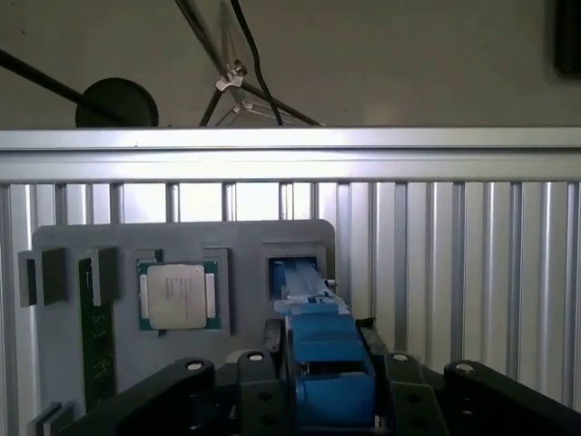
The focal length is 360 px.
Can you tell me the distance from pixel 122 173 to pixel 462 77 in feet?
3.545

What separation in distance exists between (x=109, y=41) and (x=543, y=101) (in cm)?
127.8

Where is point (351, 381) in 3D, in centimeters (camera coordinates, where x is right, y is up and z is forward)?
(1.7, -4.3, 9.8)

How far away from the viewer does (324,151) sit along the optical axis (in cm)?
24.9

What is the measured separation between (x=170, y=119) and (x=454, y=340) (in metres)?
0.989

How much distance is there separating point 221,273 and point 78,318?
8.9 centimetres

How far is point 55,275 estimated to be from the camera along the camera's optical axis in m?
0.227

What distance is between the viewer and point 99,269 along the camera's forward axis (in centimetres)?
21.9

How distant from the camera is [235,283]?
236 millimetres

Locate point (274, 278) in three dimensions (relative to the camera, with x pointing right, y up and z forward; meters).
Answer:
(-0.010, -0.035, 0.229)

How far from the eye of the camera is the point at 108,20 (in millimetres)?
1032

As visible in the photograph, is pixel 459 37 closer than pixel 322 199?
No

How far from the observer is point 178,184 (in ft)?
0.818

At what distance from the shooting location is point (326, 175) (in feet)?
0.814

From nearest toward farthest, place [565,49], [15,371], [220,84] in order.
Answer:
[15,371] → [220,84] → [565,49]

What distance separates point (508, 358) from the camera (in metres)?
0.252

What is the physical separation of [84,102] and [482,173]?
95.2 centimetres

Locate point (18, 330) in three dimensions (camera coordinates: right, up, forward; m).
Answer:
(-0.189, -0.074, 0.247)

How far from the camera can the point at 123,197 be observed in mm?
249

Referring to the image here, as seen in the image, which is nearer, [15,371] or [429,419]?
[429,419]

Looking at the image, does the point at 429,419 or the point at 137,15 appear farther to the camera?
the point at 137,15

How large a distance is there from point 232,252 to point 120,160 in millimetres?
102

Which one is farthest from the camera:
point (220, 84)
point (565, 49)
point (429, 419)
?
point (565, 49)
